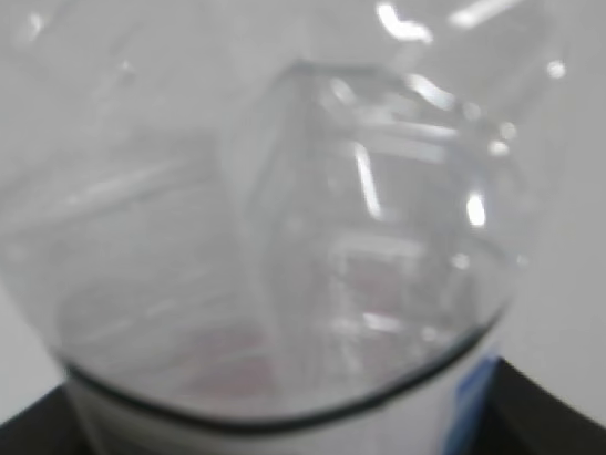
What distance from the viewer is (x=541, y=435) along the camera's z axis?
0.239ft

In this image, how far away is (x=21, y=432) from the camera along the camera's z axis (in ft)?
0.24

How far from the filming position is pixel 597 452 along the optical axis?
0.07 m

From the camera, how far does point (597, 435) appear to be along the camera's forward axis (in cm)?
7.3

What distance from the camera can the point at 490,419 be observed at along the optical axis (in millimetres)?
79

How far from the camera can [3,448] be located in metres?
0.07

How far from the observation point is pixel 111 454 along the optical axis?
0.08m

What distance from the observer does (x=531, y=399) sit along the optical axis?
0.08m
